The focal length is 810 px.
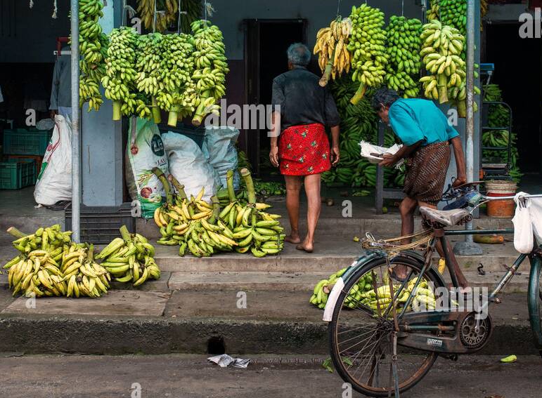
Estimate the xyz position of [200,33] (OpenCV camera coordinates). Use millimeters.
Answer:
(-645, -1523, 7306)

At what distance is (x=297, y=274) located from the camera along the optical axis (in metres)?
7.28

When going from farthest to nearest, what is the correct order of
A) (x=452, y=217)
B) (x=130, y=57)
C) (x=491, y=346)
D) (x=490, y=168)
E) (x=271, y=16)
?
1. (x=271, y=16)
2. (x=490, y=168)
3. (x=130, y=57)
4. (x=491, y=346)
5. (x=452, y=217)

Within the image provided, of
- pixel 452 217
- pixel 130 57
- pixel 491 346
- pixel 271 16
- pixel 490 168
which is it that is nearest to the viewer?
pixel 452 217

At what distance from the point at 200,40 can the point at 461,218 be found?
11.1 ft

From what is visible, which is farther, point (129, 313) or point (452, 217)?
point (129, 313)

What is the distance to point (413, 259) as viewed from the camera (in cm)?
477

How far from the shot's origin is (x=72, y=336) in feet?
19.1

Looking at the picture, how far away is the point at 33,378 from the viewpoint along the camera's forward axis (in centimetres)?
519

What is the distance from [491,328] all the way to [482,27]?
253 inches

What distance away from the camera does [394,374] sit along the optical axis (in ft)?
15.2

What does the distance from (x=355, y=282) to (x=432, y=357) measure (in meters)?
0.77

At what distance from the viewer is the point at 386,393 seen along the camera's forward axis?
4.67 metres

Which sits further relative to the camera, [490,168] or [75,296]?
[490,168]

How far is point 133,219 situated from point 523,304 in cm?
373

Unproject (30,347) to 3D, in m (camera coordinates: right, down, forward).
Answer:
(-1.74, 1.07, 5.83)

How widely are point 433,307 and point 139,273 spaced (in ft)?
9.33

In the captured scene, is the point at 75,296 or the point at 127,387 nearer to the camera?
the point at 127,387

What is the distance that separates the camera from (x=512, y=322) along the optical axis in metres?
5.91

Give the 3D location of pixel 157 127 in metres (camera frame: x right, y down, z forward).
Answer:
(-1.20, -0.75, 8.41)

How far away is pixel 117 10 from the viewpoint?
7883 millimetres

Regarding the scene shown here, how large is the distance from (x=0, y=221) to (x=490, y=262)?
4.83 meters

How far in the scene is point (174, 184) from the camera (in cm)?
827
